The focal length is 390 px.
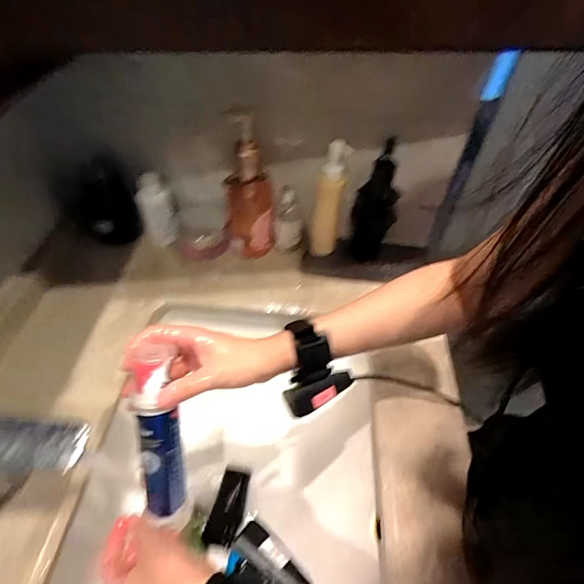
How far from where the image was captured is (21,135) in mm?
511

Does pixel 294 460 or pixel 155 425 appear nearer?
pixel 155 425

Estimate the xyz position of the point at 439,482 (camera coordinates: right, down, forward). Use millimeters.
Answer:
(158, 205, 421)

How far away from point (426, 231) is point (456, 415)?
1.009ft

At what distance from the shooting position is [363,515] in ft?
1.58

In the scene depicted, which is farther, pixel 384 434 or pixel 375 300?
pixel 384 434

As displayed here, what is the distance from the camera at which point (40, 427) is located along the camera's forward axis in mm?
333

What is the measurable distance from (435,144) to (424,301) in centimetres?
28.9

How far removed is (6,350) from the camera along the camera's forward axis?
0.53 metres

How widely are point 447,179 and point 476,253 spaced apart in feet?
0.85

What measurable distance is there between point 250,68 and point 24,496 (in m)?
0.55

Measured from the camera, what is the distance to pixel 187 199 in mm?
661

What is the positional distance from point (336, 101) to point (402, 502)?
18.35 inches

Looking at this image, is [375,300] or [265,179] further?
[265,179]

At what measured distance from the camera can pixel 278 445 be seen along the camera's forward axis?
601 mm

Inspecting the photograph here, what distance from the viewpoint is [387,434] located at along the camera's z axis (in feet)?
1.50

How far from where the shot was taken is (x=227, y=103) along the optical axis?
586mm

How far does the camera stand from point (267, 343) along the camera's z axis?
37.0cm

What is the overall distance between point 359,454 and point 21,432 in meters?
0.39

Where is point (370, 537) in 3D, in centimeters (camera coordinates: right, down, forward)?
(9.2, 28.7, 45.6)

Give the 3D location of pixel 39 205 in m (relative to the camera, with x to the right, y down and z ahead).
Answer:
(-0.368, -0.126, 0.570)

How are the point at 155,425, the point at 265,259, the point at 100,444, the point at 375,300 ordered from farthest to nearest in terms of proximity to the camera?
the point at 265,259 → the point at 100,444 → the point at 375,300 → the point at 155,425

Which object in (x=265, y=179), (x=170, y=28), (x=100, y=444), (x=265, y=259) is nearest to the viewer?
(x=170, y=28)
